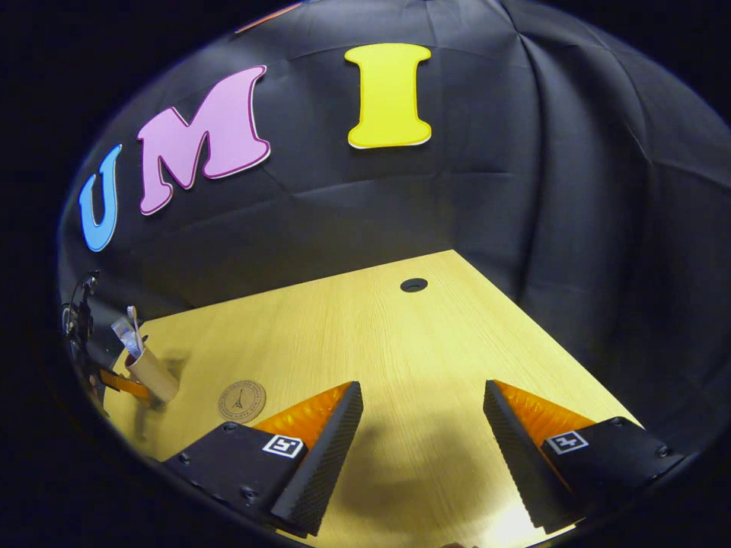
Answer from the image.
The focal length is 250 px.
Q: distance between the spot at x=609, y=354 and the bench near x=379, y=335? Roughly is fine.
=> around 55 cm
Does the spot at x=492, y=211 appear closer to the camera than the spot at x=553, y=231 in this picture? Answer yes or no.
=> no
What distance is the bench near x=379, y=335 from the camera at? Roughly is fine.
=> around 35 cm
Find the distance between the spot at x=272, y=353 and the camera. Roughly is fine.
=> around 36 cm
